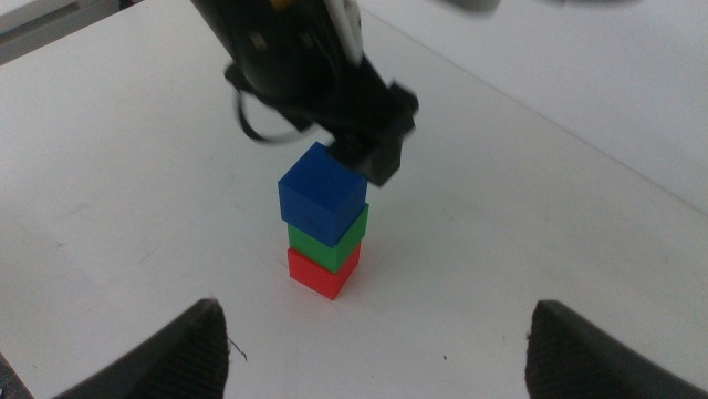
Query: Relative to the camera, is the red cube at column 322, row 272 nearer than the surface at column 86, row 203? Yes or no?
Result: yes
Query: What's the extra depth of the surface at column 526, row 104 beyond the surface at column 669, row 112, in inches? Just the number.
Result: 4.8
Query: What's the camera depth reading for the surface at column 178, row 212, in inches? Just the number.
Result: 20.6
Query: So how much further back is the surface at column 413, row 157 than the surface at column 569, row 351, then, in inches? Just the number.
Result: 19.4
